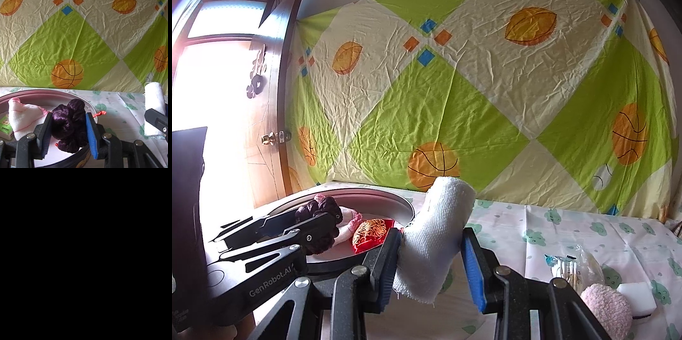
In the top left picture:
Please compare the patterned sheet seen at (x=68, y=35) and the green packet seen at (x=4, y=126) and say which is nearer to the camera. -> the green packet
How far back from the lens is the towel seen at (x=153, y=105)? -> 12.1 cm
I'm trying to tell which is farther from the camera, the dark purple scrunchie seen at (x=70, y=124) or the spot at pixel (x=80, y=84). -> the spot at pixel (x=80, y=84)
